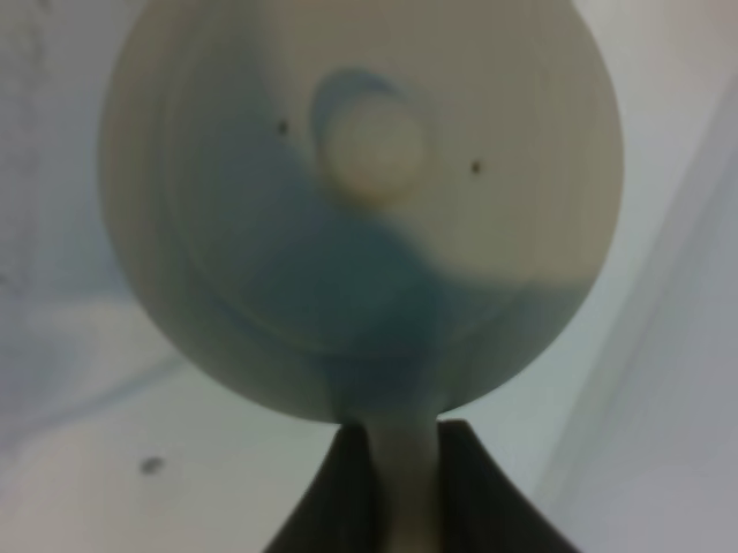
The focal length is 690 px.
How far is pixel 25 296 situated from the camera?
162 mm

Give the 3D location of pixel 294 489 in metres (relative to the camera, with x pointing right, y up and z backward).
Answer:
(-0.031, -0.089, -0.297)

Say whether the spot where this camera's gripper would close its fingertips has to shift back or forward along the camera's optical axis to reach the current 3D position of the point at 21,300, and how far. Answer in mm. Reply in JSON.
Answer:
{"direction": "forward", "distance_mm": 42}

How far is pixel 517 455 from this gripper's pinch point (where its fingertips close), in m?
0.335

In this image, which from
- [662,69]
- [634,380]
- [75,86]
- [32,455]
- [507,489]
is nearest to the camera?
[507,489]

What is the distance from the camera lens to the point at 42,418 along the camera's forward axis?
189 millimetres

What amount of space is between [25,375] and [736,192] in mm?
388

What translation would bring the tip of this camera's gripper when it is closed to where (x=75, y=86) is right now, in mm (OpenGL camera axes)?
(-64, 70, -23)

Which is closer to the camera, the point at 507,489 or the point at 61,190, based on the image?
the point at 507,489

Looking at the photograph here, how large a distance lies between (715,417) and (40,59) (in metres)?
0.427

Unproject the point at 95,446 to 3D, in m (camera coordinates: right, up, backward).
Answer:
(-0.081, -0.049, -0.208)

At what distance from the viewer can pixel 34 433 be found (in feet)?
0.624

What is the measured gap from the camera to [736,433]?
0.429 metres

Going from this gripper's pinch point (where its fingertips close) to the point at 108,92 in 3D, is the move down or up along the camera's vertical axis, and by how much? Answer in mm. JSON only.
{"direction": "up", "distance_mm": 71}

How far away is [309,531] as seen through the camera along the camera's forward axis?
0.084 meters

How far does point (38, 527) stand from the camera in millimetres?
215

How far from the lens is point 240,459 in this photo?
26.0cm

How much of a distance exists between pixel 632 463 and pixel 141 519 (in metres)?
0.340

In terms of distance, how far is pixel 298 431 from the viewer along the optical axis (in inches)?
10.77

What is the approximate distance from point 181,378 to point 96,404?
0.086ft

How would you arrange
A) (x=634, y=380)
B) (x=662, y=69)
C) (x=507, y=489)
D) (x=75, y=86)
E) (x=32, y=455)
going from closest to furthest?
(x=507, y=489) < (x=75, y=86) < (x=32, y=455) < (x=662, y=69) < (x=634, y=380)

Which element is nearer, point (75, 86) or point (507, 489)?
point (507, 489)

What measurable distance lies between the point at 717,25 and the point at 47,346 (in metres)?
0.299

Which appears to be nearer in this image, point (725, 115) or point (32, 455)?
point (32, 455)

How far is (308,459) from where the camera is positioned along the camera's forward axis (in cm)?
29.0

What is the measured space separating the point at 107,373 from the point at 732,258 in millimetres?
367

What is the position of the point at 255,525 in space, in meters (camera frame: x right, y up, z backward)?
(-0.047, -0.103, -0.294)
